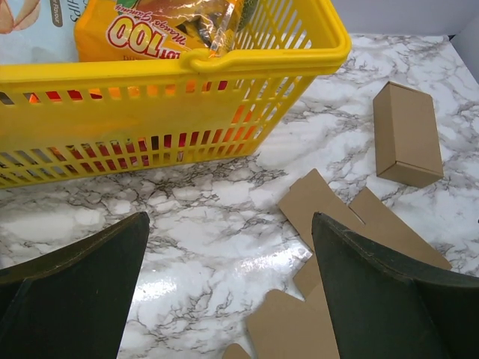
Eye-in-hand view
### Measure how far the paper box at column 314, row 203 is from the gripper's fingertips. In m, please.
0.330 m

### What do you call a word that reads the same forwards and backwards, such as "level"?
A palindrome

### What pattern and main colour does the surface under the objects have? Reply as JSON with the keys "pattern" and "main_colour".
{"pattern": "marble", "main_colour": "white"}

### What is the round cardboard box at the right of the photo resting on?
The cardboard box is rectangular rather than round, and it rests on a marble-patterned surface.

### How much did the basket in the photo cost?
Can't tell from the photo

